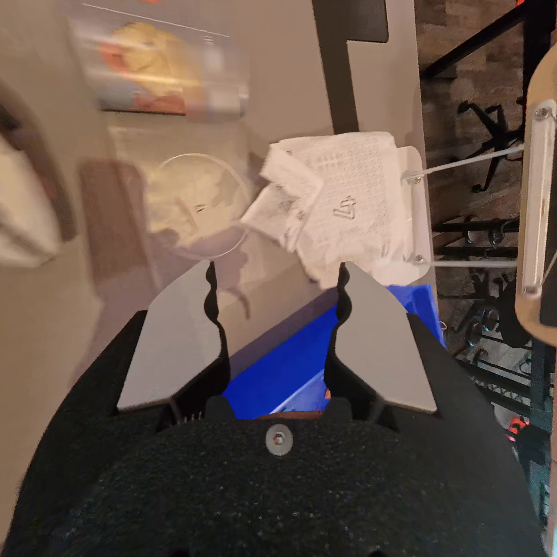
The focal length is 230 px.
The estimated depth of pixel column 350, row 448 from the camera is 48mm.
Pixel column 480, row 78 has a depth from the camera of 1810mm.
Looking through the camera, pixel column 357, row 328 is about 82mm away.
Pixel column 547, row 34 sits 944mm from the camera.
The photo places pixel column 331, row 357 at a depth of 72mm.
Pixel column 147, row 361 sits 70mm from the camera.
